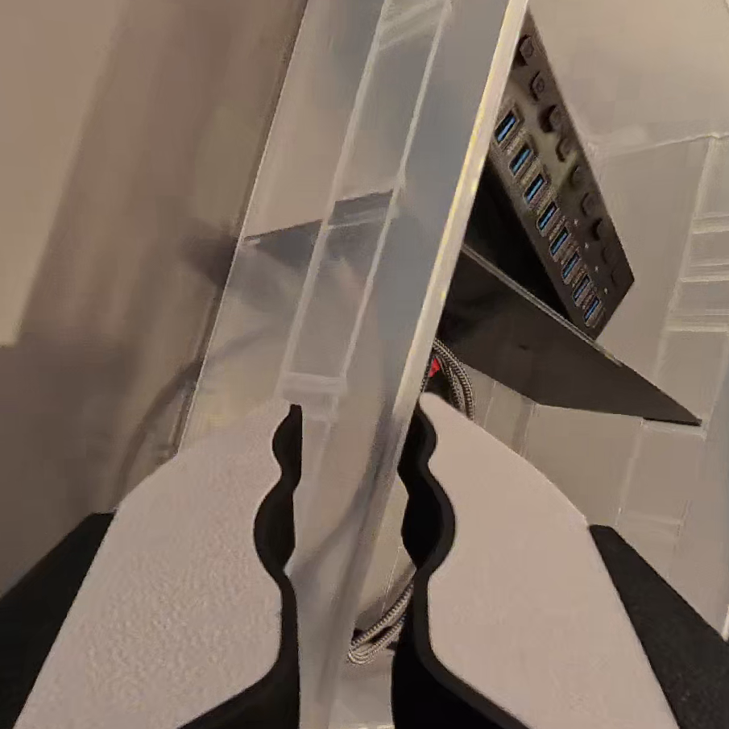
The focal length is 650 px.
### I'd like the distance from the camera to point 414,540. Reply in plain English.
Estimated at 10.4 cm.

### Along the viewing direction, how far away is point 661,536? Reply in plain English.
I'd estimate 27.2 cm.

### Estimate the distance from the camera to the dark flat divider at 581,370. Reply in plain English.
About 24.6 cm.

